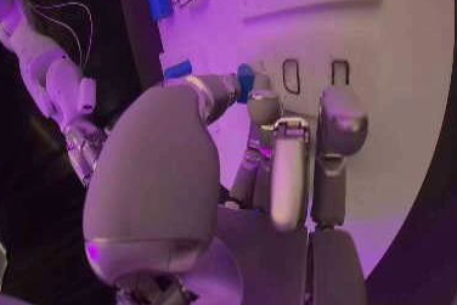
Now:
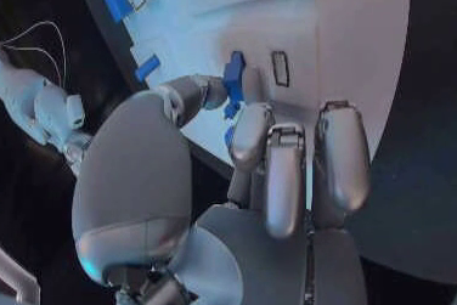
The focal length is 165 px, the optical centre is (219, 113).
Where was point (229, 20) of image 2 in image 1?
[287, 25]
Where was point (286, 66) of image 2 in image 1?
[346, 76]
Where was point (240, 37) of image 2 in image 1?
[297, 43]
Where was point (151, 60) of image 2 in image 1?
[182, 65]
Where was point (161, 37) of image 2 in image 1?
[199, 42]
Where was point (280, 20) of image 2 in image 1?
[343, 28]
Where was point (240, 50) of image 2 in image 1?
[294, 58]
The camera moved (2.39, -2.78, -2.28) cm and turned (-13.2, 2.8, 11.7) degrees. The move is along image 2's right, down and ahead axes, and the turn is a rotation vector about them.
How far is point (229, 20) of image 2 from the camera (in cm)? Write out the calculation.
In image 1: (287, 25)
Lens distortion: too large to triangulate
Depth ~ 12.0 cm
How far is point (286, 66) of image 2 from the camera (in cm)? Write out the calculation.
In image 1: (346, 76)
Lens distortion: too large to triangulate
Depth ~ 10.6 cm
